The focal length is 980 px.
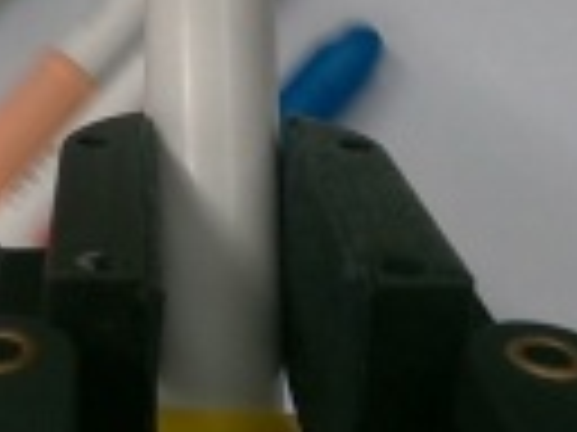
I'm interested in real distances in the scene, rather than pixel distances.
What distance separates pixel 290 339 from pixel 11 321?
0.105ft

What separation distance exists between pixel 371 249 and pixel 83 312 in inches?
0.90

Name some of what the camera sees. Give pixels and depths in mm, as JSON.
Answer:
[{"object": "yellow marker", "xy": [209, 6], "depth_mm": 111}]

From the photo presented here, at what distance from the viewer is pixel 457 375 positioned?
76 millimetres

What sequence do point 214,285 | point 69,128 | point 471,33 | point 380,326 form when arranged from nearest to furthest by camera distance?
point 380,326
point 214,285
point 69,128
point 471,33

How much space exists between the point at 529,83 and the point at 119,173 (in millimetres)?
181

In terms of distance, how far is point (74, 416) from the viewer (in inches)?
2.51

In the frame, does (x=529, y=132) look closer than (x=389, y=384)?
No

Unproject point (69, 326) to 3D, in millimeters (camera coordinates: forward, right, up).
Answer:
(74, -17, -8)

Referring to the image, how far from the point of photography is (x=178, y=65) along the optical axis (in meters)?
0.11

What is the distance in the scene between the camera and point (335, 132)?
10.6 cm

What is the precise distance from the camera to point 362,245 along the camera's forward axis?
0.08 meters

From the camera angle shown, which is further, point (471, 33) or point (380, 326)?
point (471, 33)

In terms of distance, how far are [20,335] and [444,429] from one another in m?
0.03

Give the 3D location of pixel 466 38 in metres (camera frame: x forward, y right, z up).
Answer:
(0.257, 0.044, 0.046)

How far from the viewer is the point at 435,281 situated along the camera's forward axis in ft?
0.25

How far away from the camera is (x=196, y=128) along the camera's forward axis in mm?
105

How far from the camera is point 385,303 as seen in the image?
0.07 meters
